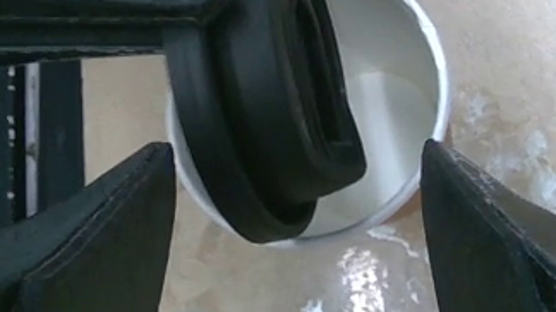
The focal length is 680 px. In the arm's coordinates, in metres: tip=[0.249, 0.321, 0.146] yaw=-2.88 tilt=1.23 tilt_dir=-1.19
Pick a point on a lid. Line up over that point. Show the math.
Lid: at (271, 83)
Going straight down, the gripper lands at: (295, 156)
Gap right in the picture ≈ 0.000 m
Gap up in the picture ≈ 0.012 m
Picture right, in the arm's axes = (cos(yaw), sin(yaw)) = (cos(-2.88), sin(-2.88)) = (-0.966, -0.259)
Picture up, in the arm's axes = (-sin(yaw), cos(yaw)) = (0.259, -0.966)
Move = gap right × picture right + gap up × picture up = 0.000 × (-0.966, -0.259) + 0.012 × (0.259, -0.966) = (0.003, -0.012) m
New position = tip + move = (0.249, 0.321) + (0.003, -0.012) = (0.252, 0.309) m
Length of the move = √(0.003² + (-0.012)²) = 0.012 m
Lined up before the move (within 0.02 m)? 0.012 < 0.02, so yes
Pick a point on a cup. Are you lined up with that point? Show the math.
Cup: at (400, 100)
Going straight down, the gripper lands at: (295, 156)
Gap right in the picture ≈ -0.001 m
Gap up in the picture ≈ 0.050 m
Picture right, in the arm's axes = (cos(yaw), sin(yaw)) = (cos(-2.88), sin(-2.88)) = (-0.966, -0.259)
Picture up, in the arm's axes = (-sin(yaw), cos(yaw)) = (0.259, -0.966)
Move = gap right × picture right + gap up × picture up = -0.001 × (-0.966, -0.259) + 0.050 × (0.259, -0.966) = (0.014, -0.048) m
New position = tip + move = (0.249, 0.321) + (0.014, -0.048) = (0.263, 0.273) m
Length of the move = √(0.014² + (-0.048)²) = 0.050 m
Lined up (within 0.02 m)? 0.050 ≥ 0.02, so no
